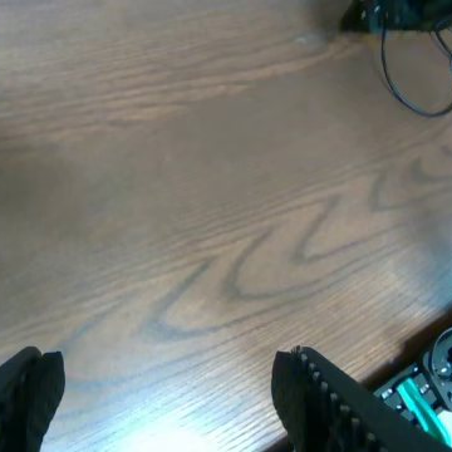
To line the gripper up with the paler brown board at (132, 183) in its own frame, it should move 4 cm left and 9 cm down.
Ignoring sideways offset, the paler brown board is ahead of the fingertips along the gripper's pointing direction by 36 cm.
